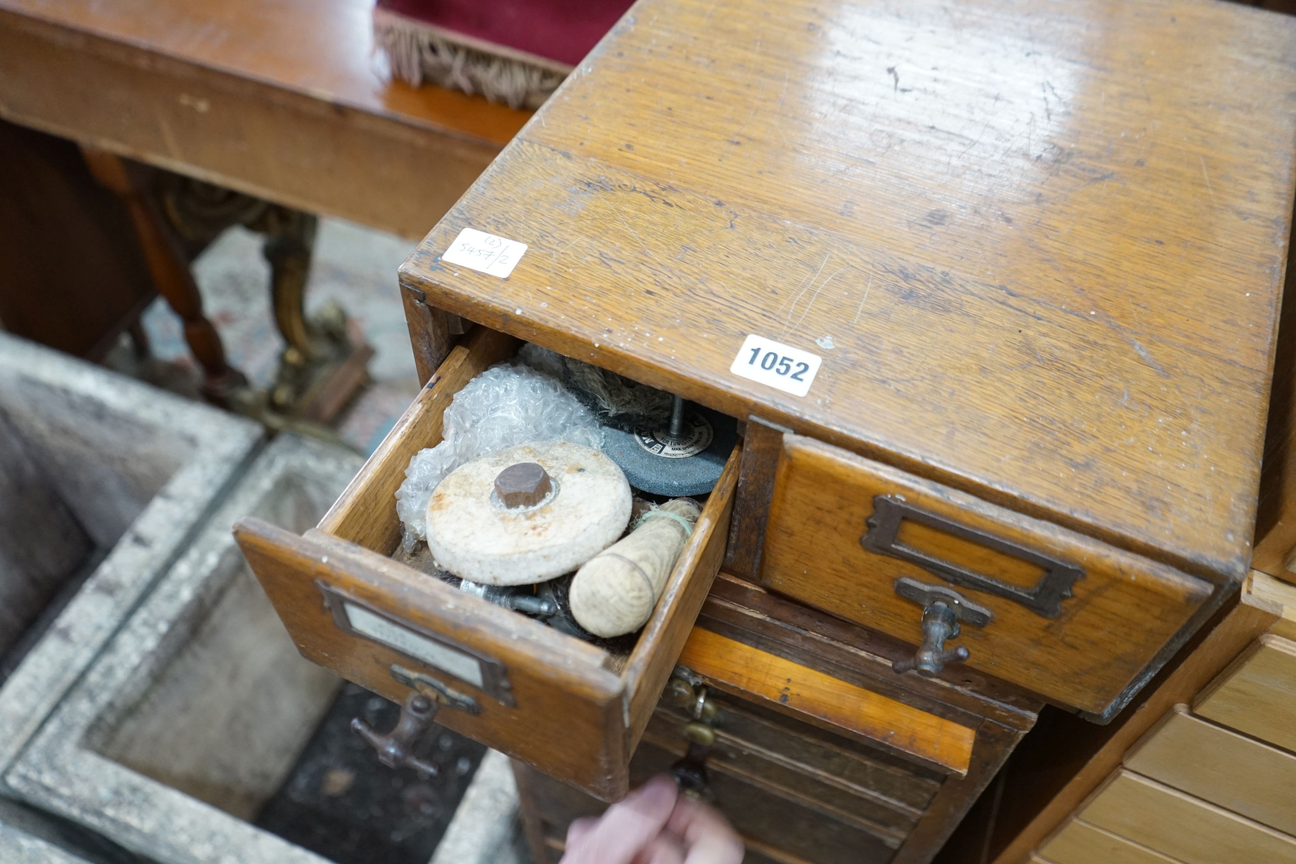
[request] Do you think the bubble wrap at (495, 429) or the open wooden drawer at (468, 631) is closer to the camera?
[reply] open wooden drawer
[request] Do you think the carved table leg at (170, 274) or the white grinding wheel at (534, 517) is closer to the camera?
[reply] white grinding wheel
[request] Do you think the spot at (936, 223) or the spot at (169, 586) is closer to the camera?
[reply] spot at (936, 223)
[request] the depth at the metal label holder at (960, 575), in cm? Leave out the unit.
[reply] 47.4
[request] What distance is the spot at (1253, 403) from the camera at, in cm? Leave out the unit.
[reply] 46.7
